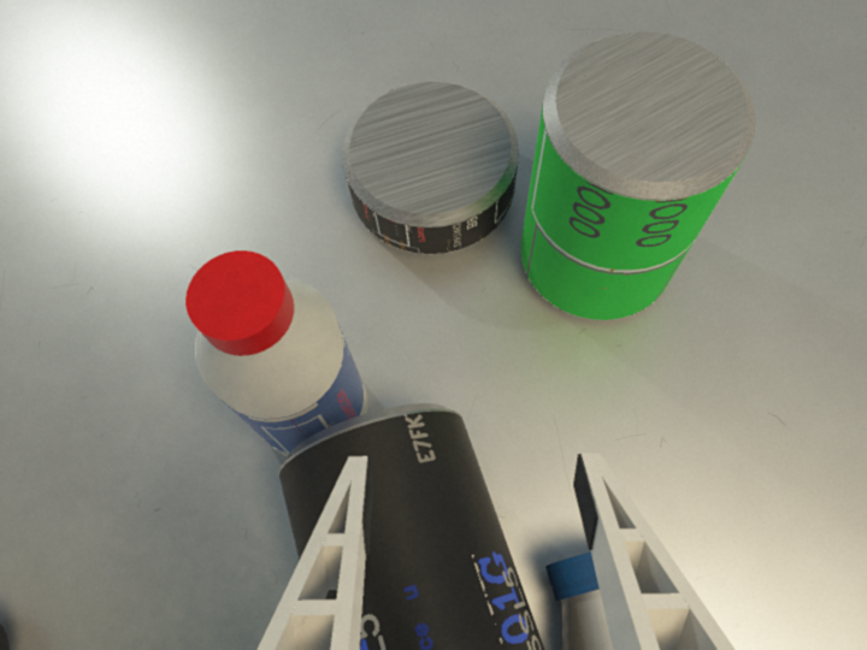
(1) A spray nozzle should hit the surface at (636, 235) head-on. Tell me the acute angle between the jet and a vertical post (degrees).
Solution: 90°
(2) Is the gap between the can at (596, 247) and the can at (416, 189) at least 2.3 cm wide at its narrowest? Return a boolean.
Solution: false
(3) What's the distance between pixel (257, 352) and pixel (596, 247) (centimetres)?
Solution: 13.5 cm
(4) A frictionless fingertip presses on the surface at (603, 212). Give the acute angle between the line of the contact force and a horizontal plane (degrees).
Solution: 0°
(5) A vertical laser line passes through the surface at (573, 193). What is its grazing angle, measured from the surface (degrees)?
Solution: 0°
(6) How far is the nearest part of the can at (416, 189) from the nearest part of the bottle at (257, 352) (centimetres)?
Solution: 6.3 cm
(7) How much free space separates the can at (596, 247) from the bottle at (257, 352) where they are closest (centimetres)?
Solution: 9.3 cm
